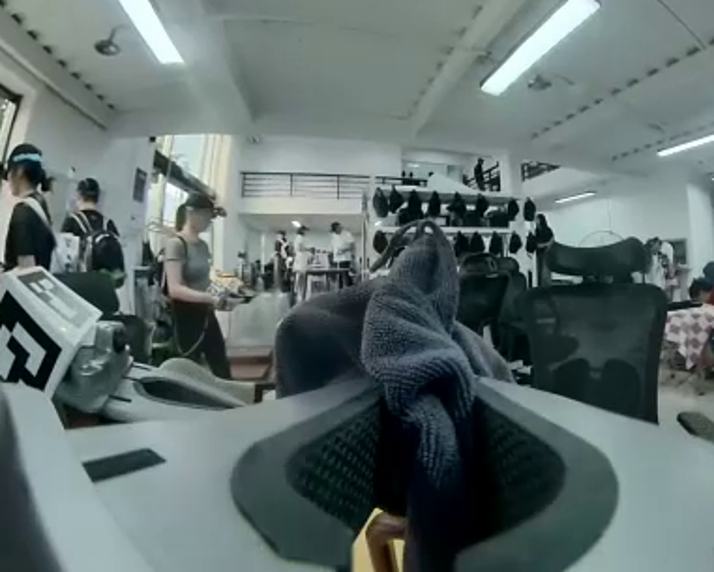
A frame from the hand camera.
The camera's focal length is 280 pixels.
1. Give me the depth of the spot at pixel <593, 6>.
Depth: 27.6 inches.
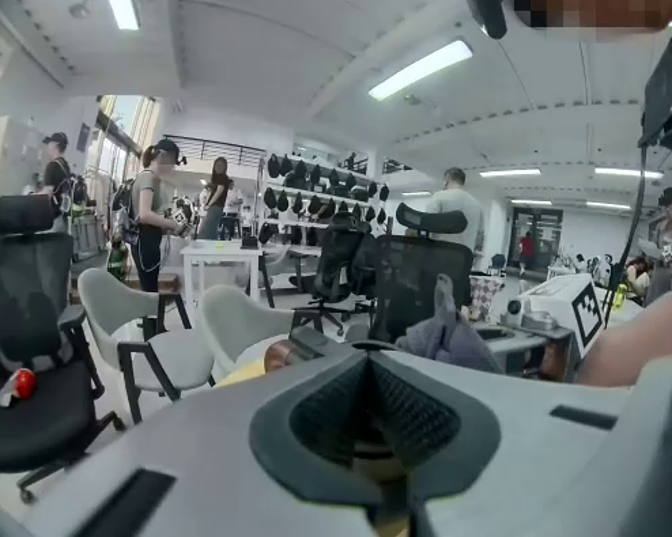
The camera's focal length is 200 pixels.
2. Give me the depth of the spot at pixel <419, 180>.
Depth: 176.9 inches.
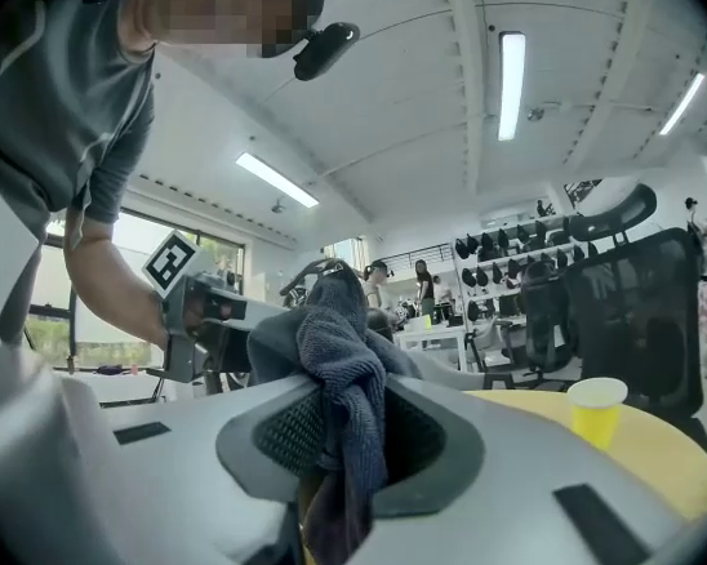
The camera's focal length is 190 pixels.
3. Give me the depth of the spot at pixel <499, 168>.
Depth: 92.0 inches.
